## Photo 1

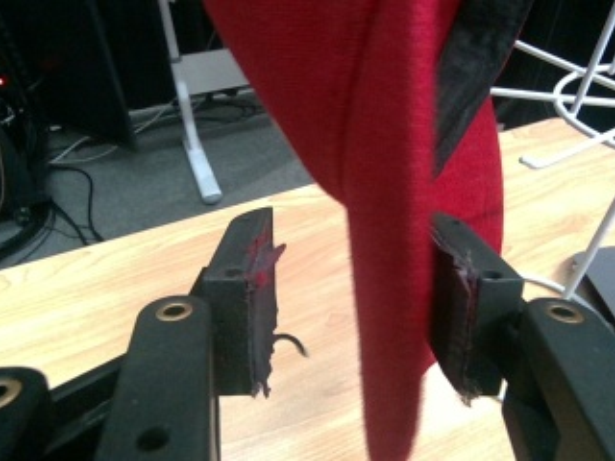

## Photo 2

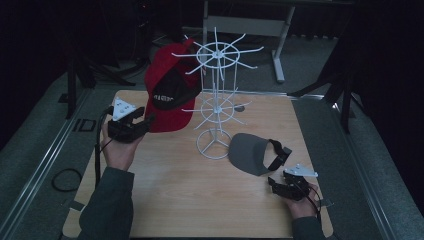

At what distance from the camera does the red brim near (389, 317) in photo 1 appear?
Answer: About 96 millimetres
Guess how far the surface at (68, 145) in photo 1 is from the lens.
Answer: About 1766 millimetres
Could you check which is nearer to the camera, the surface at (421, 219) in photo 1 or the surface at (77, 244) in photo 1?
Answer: The surface at (421, 219) in photo 1
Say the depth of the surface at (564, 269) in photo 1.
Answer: About 393 millimetres
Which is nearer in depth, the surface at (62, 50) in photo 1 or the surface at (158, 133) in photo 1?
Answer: The surface at (62, 50) in photo 1
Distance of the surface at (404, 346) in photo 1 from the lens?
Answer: About 92 millimetres
